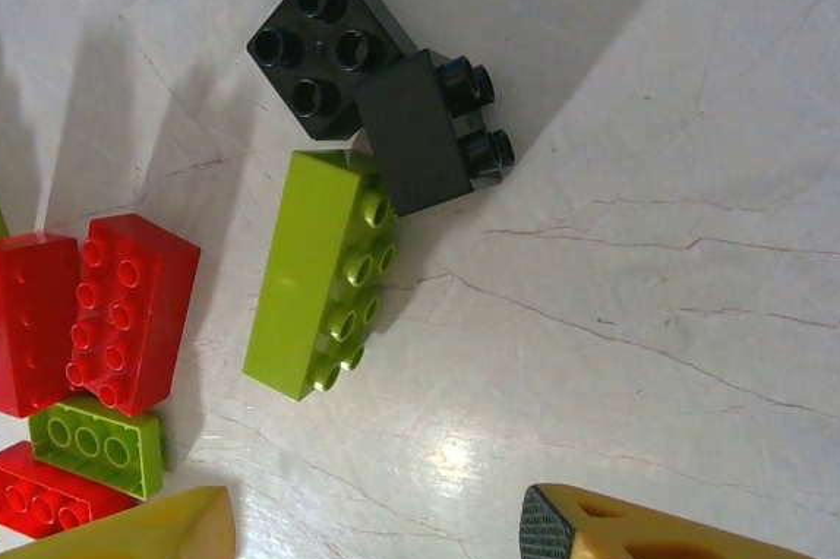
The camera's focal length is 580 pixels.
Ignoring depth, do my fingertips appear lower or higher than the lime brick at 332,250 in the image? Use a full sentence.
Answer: The fingertips are lower in the image.
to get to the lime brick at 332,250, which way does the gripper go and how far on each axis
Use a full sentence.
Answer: The displacement from the fingertips to the lime brick at 332,250 in the end-effector frame is 11 millimetres left, 22 millimetres up and 62 millimetres forward.
